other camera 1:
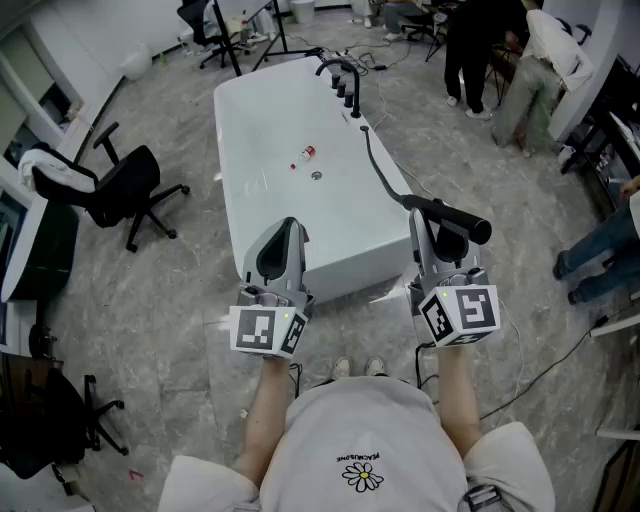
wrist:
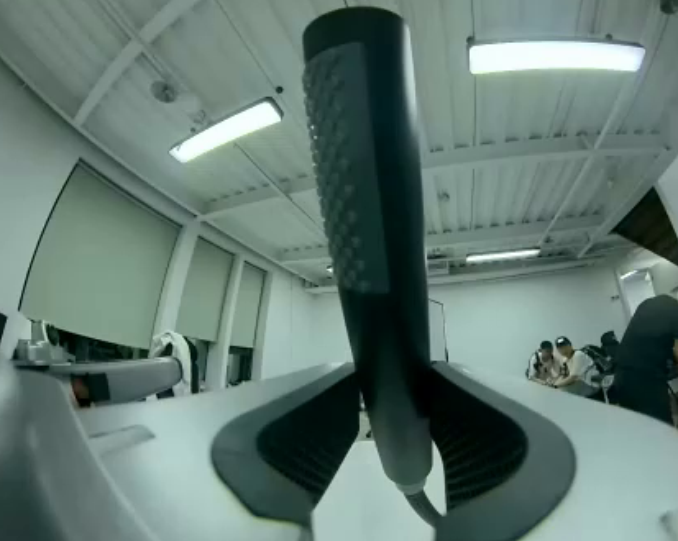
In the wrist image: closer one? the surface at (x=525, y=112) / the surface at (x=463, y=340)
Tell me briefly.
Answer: I'd say the surface at (x=525, y=112).
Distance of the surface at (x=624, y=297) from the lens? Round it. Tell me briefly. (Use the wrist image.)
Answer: 2.8 metres or so.
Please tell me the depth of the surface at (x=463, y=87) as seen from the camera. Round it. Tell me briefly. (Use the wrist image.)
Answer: The surface at (x=463, y=87) sits about 1.4 metres away.
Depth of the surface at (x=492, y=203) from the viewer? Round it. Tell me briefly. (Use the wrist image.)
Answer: It's about 2.6 metres away.
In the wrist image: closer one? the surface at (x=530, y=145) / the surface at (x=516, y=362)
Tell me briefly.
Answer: That would be the surface at (x=530, y=145).
